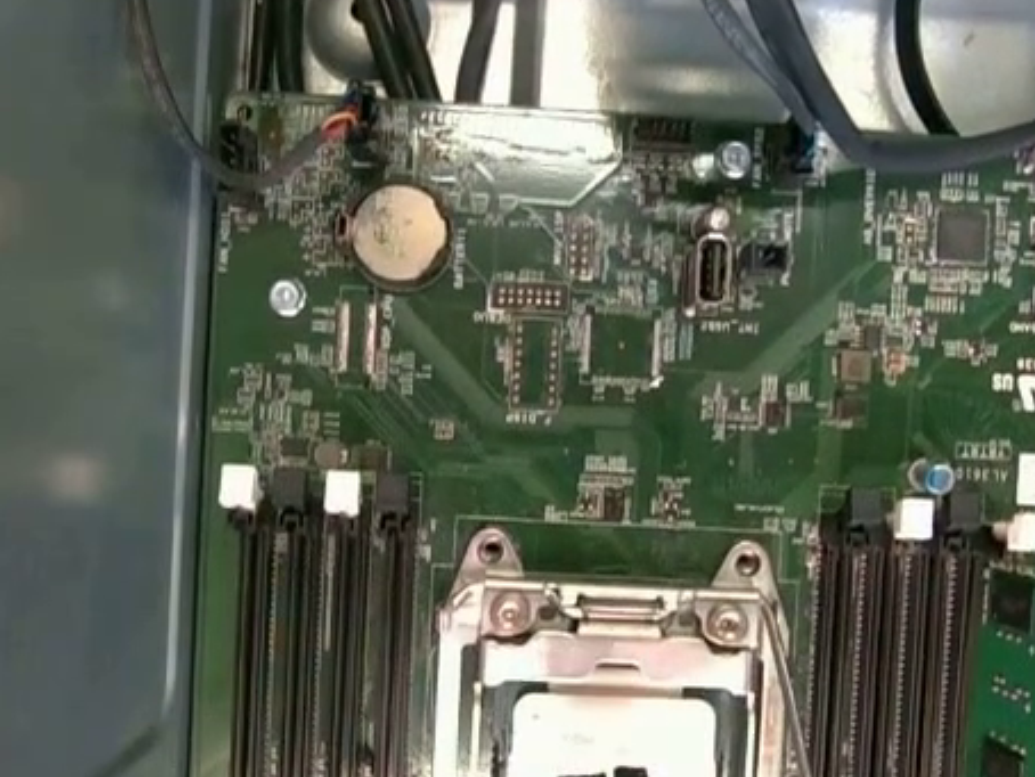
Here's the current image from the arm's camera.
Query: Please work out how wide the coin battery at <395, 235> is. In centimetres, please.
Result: 2.1 centimetres
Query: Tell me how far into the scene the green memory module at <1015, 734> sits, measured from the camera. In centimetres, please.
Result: 18.0 centimetres
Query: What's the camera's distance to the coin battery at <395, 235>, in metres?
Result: 0.189 metres
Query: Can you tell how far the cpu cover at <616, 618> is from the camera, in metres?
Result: 0.191 metres
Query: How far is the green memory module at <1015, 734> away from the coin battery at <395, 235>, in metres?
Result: 0.162 metres
